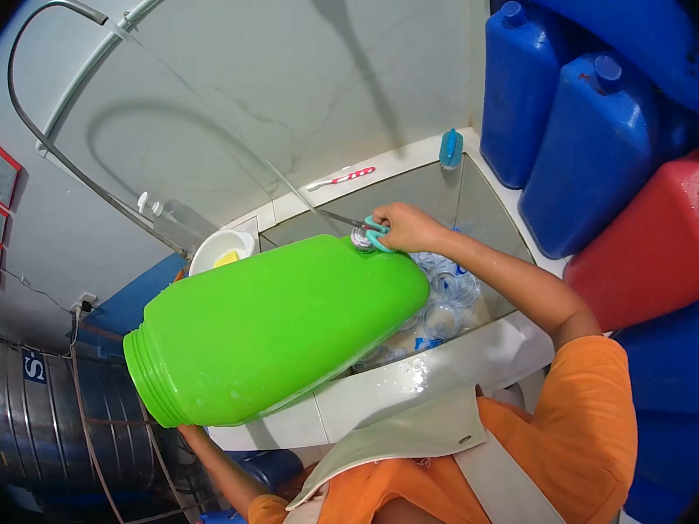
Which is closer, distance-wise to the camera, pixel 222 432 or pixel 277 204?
pixel 222 432

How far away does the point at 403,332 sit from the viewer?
891mm

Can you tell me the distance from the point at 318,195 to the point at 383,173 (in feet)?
0.578

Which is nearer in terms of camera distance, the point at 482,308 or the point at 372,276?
the point at 372,276

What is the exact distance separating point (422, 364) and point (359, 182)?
0.452m

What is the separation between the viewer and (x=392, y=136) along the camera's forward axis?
2.115 feet

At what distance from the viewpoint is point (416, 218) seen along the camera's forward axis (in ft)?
1.105

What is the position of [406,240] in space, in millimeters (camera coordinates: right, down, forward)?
(74, -28, 343)

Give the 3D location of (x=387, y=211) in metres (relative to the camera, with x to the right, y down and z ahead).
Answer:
(0.053, -0.071, 0.370)

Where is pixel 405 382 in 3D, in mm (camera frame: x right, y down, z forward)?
(104, 224, 460)

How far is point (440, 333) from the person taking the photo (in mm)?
844

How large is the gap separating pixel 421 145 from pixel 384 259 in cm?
45.4

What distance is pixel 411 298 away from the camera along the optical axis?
379 mm

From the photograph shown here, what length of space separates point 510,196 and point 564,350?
0.435m

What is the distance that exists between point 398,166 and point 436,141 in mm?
147

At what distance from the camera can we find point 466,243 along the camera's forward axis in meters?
0.307

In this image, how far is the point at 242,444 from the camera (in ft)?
1.651

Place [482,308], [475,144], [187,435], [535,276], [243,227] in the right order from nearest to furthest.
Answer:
1. [535,276]
2. [187,435]
3. [475,144]
4. [243,227]
5. [482,308]

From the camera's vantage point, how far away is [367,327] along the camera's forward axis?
324 mm

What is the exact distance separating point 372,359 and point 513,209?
0.643 metres

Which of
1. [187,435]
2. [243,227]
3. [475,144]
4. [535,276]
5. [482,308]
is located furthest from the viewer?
[482,308]

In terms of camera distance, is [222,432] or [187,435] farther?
[222,432]

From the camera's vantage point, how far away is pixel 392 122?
0.602 meters
